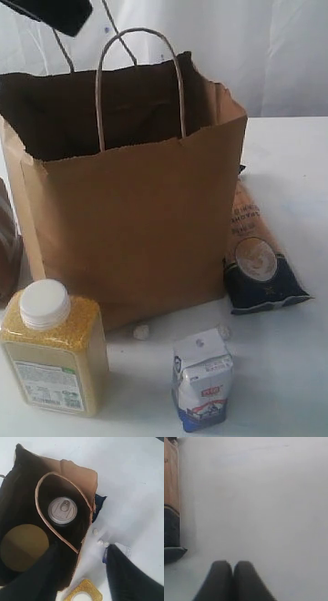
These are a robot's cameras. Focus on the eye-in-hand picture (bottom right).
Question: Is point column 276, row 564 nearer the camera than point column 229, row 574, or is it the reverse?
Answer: point column 229, row 574

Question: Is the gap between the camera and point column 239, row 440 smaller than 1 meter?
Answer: yes

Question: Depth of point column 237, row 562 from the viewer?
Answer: roughly 0.346 meters

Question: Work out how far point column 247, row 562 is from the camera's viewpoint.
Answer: roughly 0.336 meters

